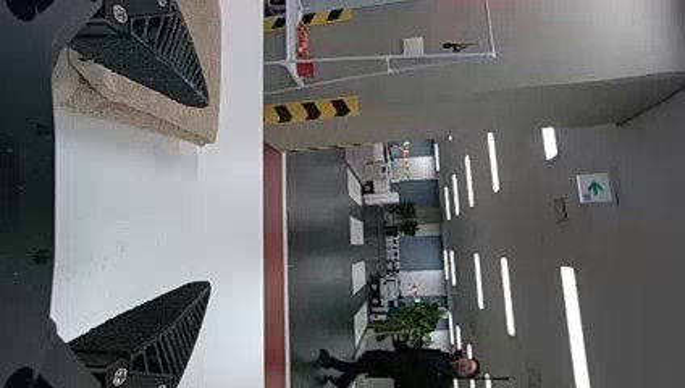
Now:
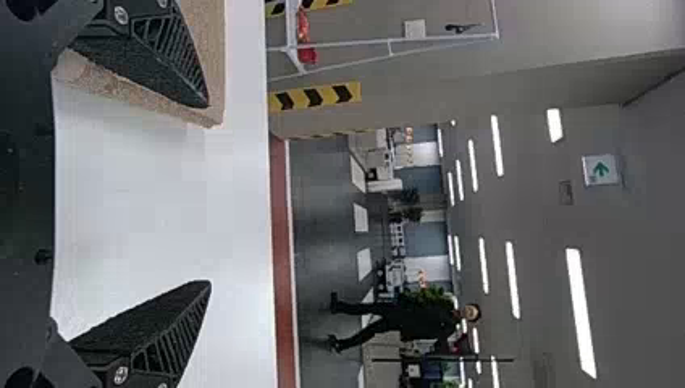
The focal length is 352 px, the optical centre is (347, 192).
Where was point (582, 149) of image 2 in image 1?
[577, 167]
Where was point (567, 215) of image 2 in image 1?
[562, 233]
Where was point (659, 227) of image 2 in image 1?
[653, 247]
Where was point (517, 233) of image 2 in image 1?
[513, 250]
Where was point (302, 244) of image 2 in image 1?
[296, 256]
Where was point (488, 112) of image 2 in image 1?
[484, 129]
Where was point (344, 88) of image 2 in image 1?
[342, 102]
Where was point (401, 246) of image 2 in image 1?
[396, 260]
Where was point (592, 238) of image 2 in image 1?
[588, 258]
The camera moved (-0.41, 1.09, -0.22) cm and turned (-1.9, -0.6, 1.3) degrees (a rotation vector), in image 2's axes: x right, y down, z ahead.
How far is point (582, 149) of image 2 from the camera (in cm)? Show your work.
Match in image 1: (577, 167)
Lens distortion: small
With the camera's turn undone = (577, 167) rotated by (1.9, 0.6, -1.3) degrees = (582, 150)
Parallax in y = 150 - 149 = 1 px, too small to triangulate
Estimated depth ≈ 330.6 cm
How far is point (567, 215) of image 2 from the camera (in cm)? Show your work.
Match in image 1: (562, 233)
Lens distortion: small
With the camera's turn undone = (562, 233) rotated by (1.9, 0.6, -1.3) degrees = (567, 216)
Parallax in y = 216 - 215 = 1 px, too small to triangulate
Estimated depth ≈ 372.8 cm
